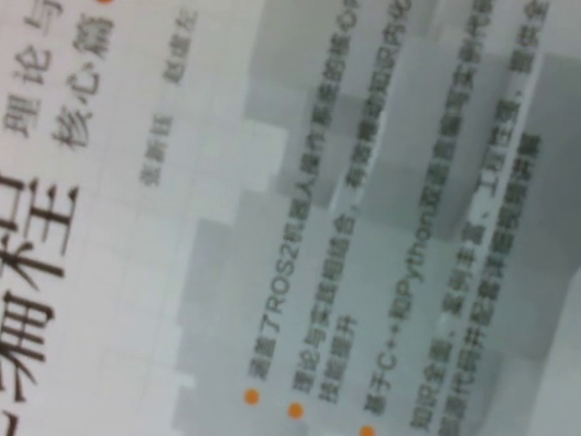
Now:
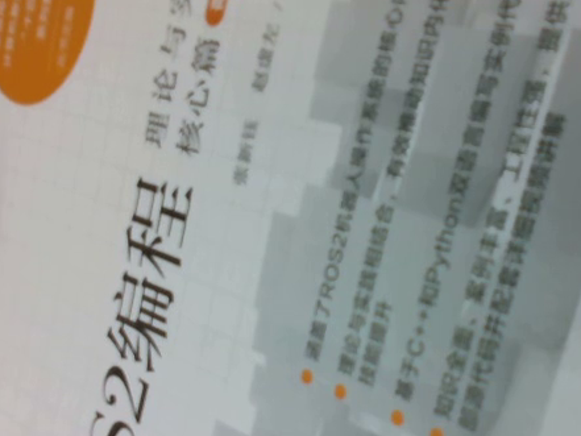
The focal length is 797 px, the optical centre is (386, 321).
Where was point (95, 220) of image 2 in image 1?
out of view
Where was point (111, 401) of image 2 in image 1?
out of view
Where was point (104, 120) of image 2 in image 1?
out of view
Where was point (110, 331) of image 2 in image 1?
out of view
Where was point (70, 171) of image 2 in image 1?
out of view
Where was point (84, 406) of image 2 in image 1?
out of view
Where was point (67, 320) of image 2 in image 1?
out of view
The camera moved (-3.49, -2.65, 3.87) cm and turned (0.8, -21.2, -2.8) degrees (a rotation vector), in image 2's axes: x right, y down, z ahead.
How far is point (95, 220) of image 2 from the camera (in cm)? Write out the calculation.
Same point in image 1: out of view, so can't triangulate
Depth by eye ≈ 19.5 cm
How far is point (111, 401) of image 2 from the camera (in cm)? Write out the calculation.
Same point in image 1: out of view, so can't triangulate
Depth by eye ≈ 19.2 cm
